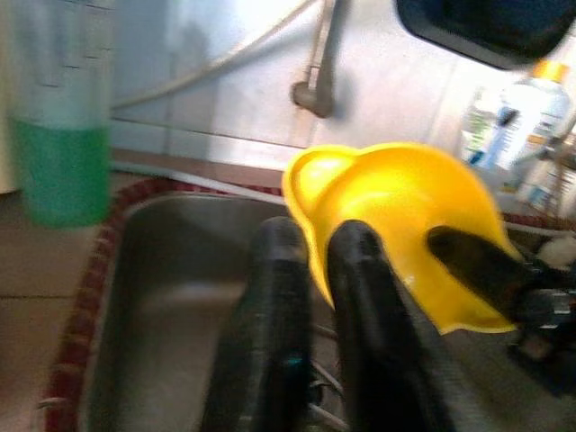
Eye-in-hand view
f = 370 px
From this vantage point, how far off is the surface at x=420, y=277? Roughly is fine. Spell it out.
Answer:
twenty-three centimetres
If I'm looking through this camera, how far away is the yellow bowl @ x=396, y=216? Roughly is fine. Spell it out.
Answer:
twenty-four centimetres
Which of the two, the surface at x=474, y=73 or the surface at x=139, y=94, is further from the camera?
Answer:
the surface at x=474, y=73
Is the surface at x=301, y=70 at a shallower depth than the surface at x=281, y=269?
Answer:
no
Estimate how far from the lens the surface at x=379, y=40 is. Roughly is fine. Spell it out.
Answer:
forty-eight centimetres
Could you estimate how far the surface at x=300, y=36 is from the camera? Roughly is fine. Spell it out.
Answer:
forty-four centimetres
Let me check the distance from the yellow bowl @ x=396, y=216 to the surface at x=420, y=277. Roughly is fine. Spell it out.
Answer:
four centimetres
